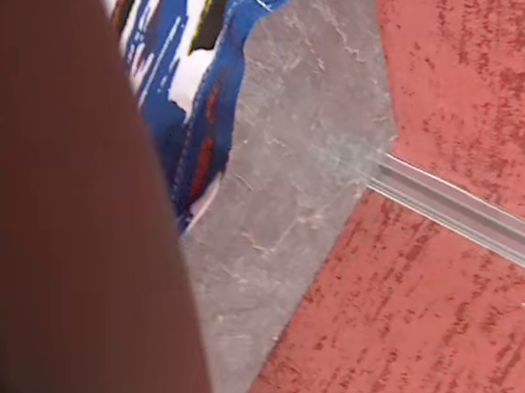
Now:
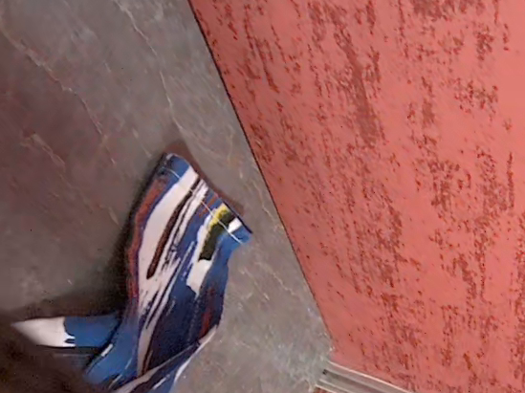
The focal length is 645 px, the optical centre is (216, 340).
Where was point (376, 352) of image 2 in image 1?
[459, 150]
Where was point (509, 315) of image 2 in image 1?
out of view
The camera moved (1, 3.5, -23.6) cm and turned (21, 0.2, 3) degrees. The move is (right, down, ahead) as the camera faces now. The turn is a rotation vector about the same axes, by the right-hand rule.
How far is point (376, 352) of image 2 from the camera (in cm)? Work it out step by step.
In image 1: (459, 150)
Lens distortion: small, but non-square pixels can throw off triangulation
Estimated depth ≈ 87.8 cm
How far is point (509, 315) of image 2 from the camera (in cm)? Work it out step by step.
In image 1: out of view, so can't triangulate
Estimated depth ≈ 63.7 cm
